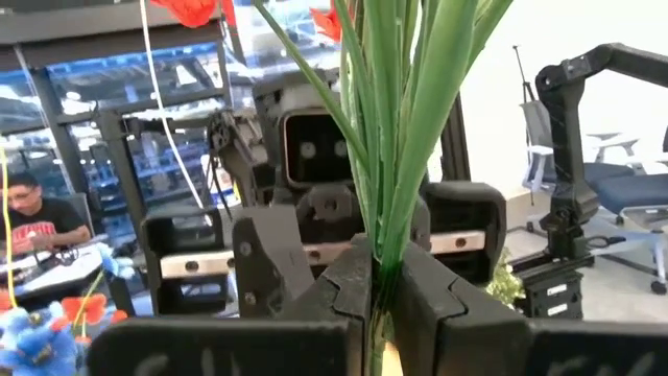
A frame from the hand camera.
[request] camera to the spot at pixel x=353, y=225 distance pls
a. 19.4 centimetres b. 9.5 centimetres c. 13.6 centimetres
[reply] a
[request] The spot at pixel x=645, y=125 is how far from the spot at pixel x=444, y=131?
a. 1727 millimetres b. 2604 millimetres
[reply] b
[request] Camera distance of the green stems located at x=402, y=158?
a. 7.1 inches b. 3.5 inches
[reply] b
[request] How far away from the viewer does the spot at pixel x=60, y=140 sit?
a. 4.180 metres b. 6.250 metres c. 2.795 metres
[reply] c
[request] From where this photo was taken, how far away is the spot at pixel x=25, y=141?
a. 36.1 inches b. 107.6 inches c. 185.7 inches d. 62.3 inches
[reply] b
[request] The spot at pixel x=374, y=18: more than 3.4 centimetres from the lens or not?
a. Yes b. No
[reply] a
